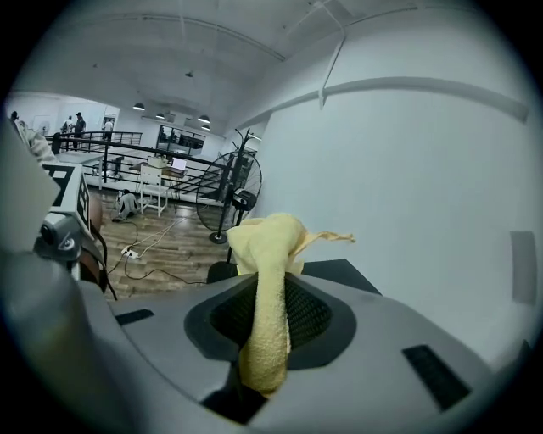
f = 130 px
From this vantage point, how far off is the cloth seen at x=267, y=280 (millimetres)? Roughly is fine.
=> Close to 96 mm.
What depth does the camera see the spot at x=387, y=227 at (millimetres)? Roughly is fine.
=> Roughly 438 mm.
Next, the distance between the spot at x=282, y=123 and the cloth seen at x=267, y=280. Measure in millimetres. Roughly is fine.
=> Looks like 1615 mm.
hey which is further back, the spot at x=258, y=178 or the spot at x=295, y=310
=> The spot at x=258, y=178 is farther.
